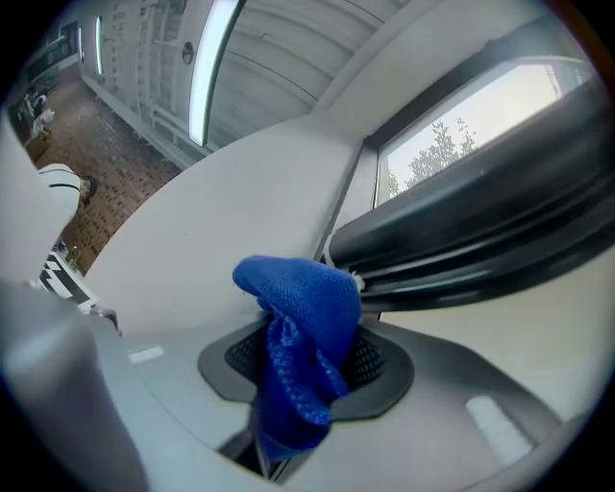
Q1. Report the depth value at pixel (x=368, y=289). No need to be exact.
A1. 14 centimeters.

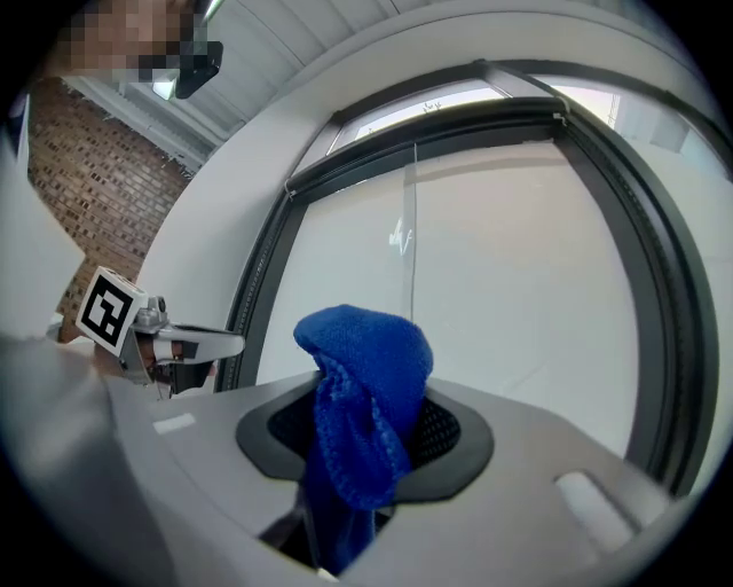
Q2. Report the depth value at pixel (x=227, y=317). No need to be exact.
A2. 44 centimeters.

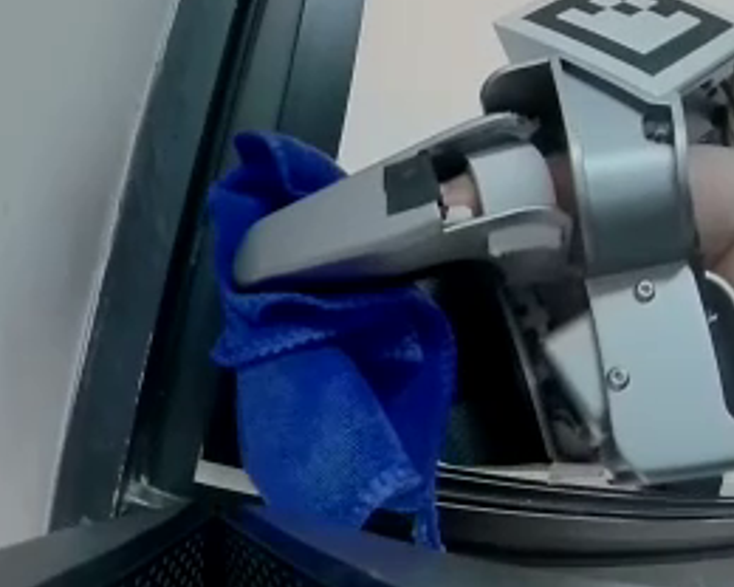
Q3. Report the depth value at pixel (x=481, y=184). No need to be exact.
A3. 13 centimeters.

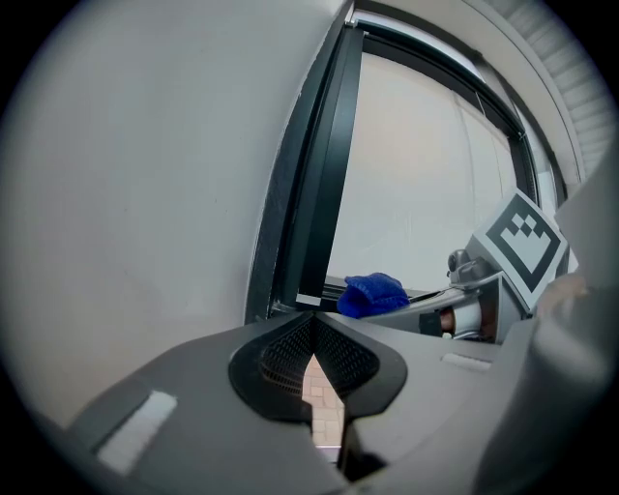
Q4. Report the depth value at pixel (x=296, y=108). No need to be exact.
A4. 18 centimeters.

